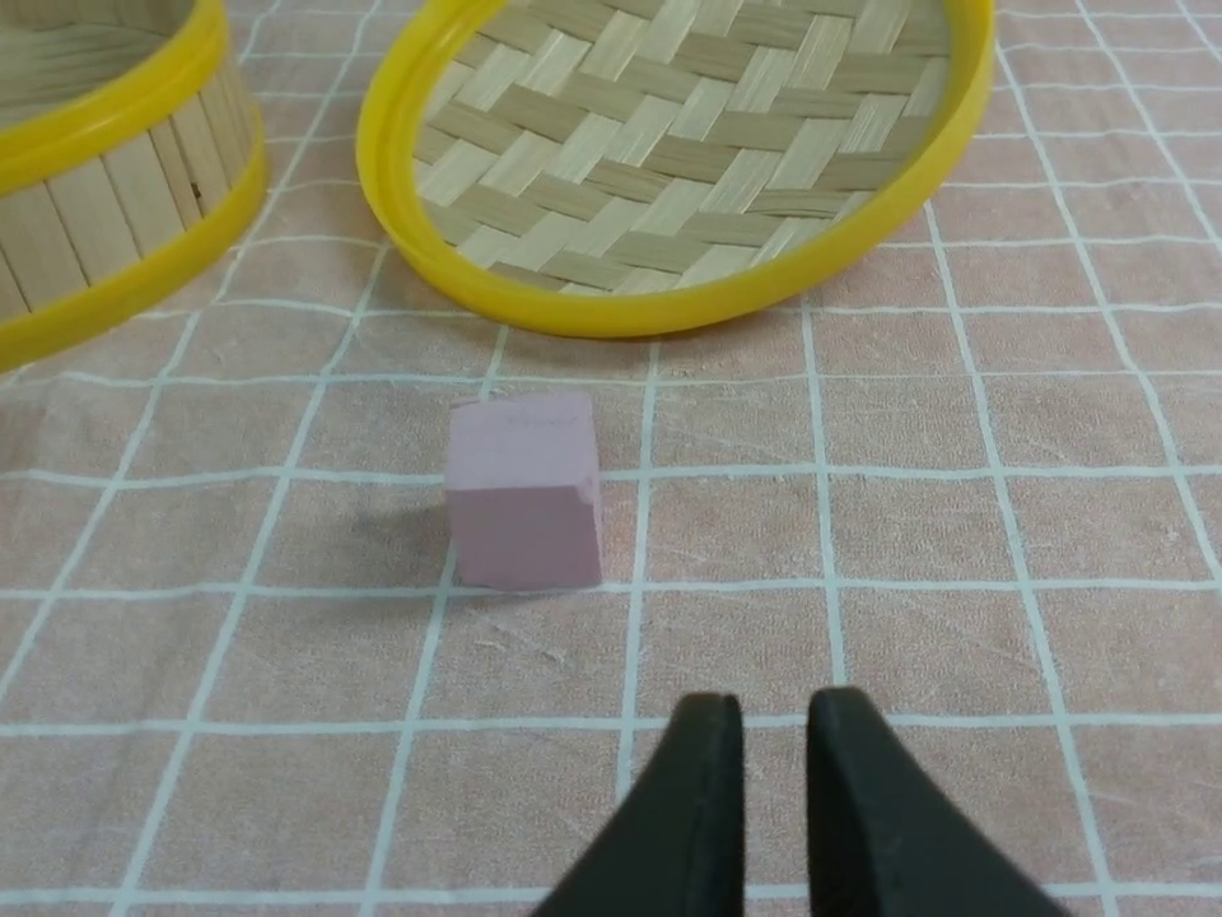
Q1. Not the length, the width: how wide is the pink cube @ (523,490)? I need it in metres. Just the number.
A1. 0.035

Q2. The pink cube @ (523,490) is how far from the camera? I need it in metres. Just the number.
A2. 0.262

